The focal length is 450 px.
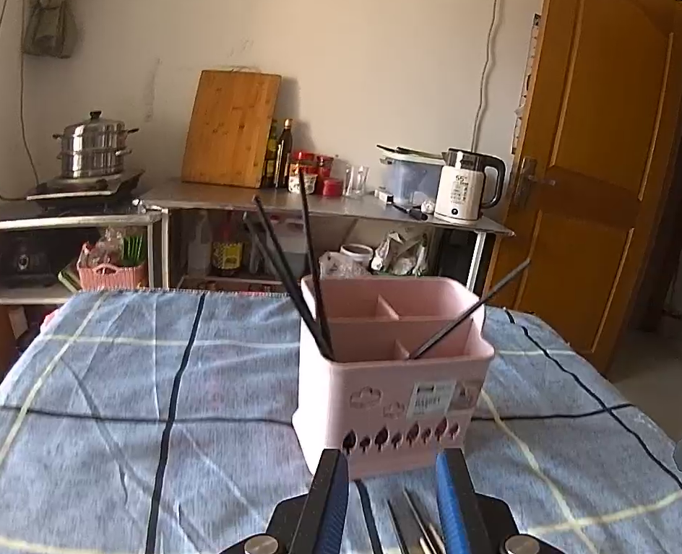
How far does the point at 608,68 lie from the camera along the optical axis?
1.347 metres

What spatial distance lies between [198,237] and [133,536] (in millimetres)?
1417

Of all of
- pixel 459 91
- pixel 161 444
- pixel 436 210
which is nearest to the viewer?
pixel 161 444

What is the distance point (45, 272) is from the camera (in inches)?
50.99

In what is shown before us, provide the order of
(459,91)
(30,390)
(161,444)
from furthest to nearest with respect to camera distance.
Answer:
(459,91) > (30,390) > (161,444)

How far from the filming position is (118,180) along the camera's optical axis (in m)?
1.263

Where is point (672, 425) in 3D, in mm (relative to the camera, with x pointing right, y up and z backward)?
(1610, -672, -1636)

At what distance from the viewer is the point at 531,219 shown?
5.015ft

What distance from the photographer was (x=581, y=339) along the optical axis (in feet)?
5.809

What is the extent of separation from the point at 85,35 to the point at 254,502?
6.083 ft

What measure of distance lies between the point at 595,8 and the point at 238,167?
148.5 cm

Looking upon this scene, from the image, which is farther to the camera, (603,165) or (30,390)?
(603,165)

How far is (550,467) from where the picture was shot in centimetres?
35.5

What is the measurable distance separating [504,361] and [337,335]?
0.320 meters

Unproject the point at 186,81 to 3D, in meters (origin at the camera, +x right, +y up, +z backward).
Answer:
(-0.607, 0.765, -1.530)

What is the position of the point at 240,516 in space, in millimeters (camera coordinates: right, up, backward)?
(-78, -170, -284)

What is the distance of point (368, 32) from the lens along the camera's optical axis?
5.132 feet

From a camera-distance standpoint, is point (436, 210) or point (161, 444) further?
point (436, 210)

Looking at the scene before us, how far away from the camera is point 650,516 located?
0.291 metres

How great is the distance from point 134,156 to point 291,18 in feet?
2.596

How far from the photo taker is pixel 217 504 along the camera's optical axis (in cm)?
29.1

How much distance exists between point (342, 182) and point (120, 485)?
1458 millimetres

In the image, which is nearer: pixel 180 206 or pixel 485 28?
pixel 180 206
